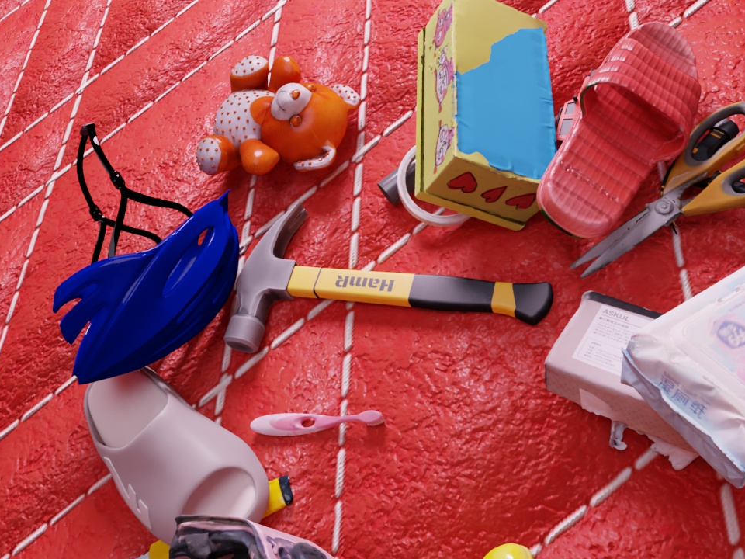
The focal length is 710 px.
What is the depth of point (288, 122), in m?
0.77
